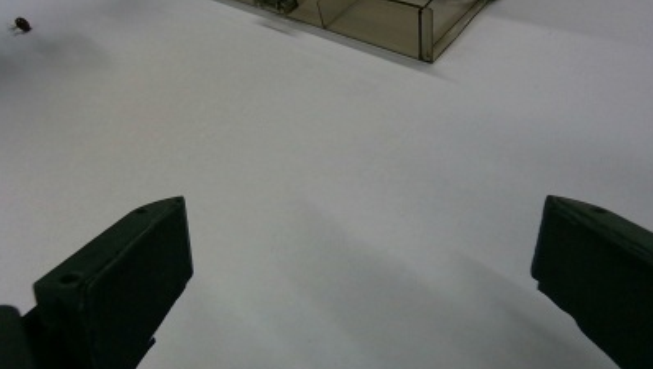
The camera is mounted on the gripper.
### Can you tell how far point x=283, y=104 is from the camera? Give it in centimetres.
19.2

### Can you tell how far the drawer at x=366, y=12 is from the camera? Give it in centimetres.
18.8

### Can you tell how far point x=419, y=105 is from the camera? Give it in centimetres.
17.0

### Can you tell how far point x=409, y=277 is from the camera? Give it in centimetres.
12.3

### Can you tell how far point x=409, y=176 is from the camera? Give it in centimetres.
14.8

